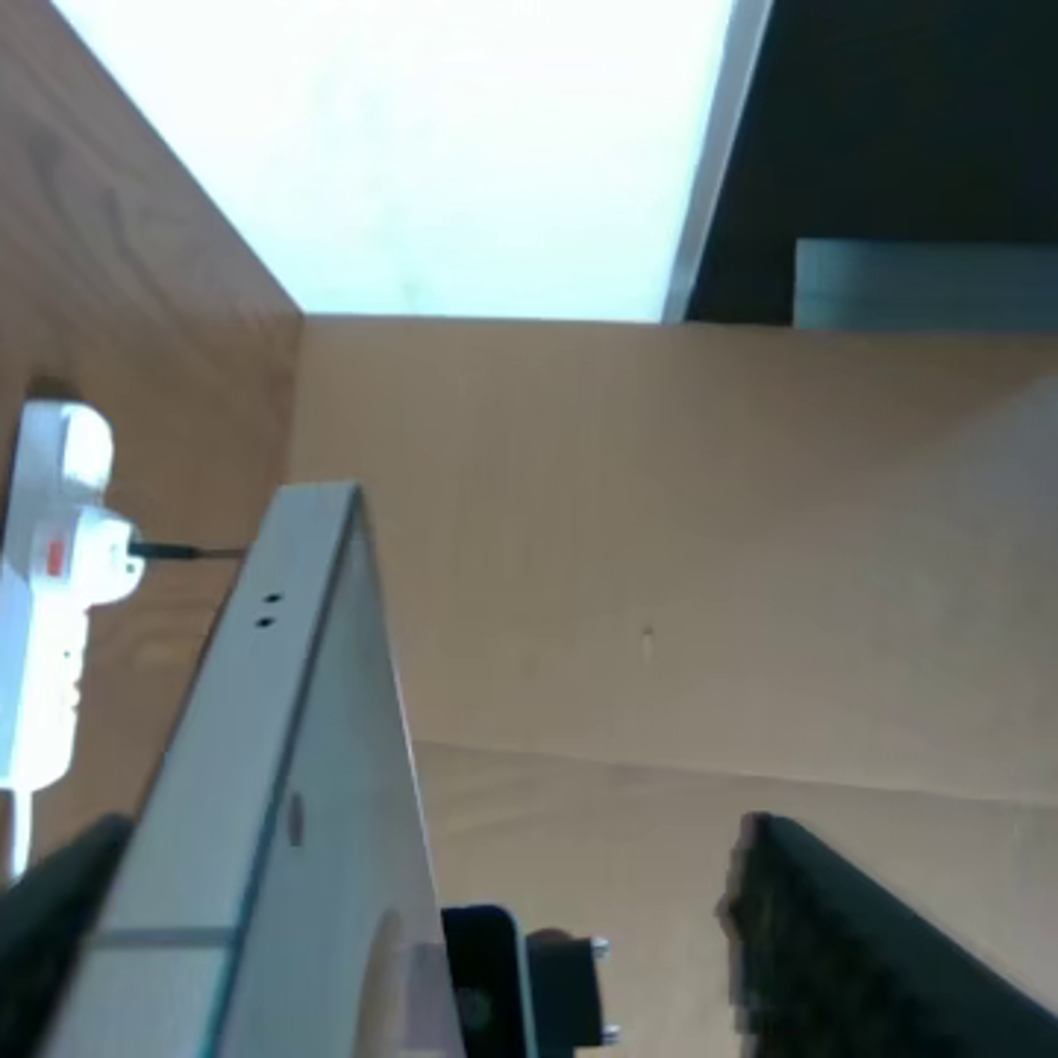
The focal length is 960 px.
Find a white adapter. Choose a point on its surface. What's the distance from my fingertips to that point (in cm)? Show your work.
Where the fingertips would meet: at (444, 868), depth ≈ 9.5 cm
White adapter: at (72, 571), depth ≈ 48.9 cm
Forward = object depth − fingertip depth = 48.9 − 9.5 = 39.4 cm
Right of the fingertips ≈ -19.5 cm
Down from the fingertips ≈ -1.3 cm
Straight-line distance = √(forward² + right² + down²) = √(39.4² + (-19.5)² + (-1.3)²) = 44.0 cm
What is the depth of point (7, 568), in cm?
50.7
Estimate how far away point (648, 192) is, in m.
0.673
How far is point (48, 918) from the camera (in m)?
0.073
